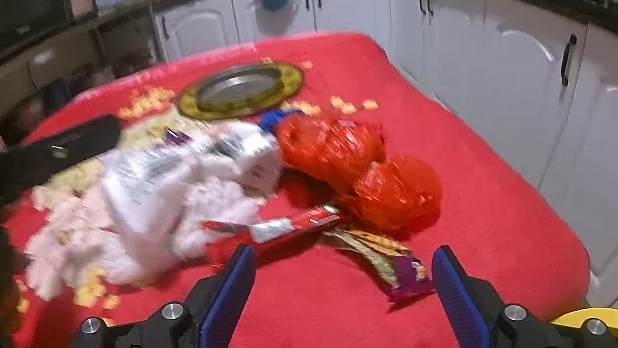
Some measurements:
(1) What's the range from the camera to the red bag seen at x=334, y=150?
1. 96 mm
2. 211 mm
Solution: 2. 211 mm
(2) open gripper how much for the red bag seen at x=334, y=150?
1. 11 mm
2. 50 mm
3. 5 mm
4. 23 mm
Solution: 2. 50 mm
(3) If you measured the red bag seen at x=334, y=150 with a tape, what would you get along its longest side?
1. 74 mm
2. 147 mm
Solution: 1. 74 mm
